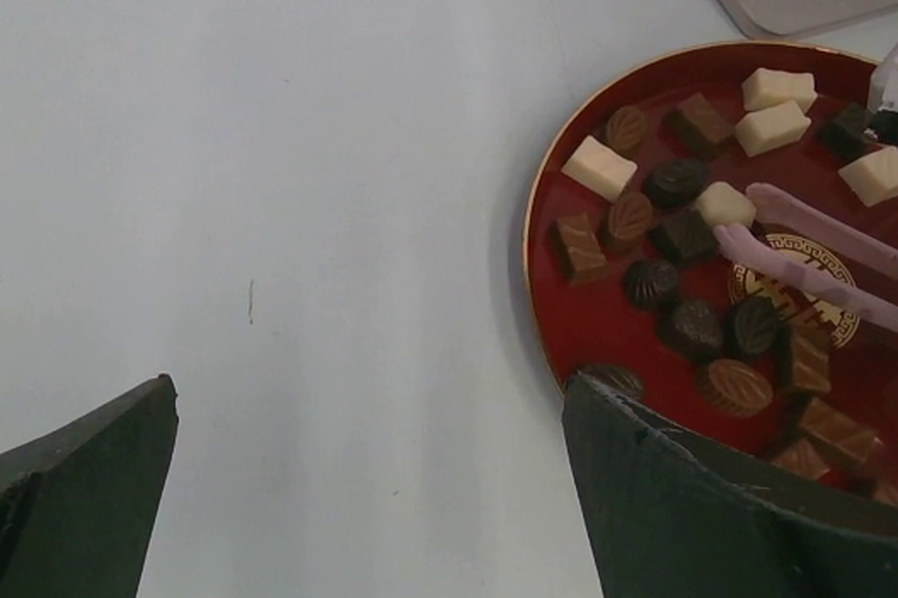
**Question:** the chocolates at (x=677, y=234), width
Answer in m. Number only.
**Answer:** 0.028

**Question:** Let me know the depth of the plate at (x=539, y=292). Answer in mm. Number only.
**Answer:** 350

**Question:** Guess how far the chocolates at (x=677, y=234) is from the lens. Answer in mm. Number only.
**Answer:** 351

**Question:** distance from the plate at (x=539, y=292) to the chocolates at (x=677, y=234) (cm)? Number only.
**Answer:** 8.0

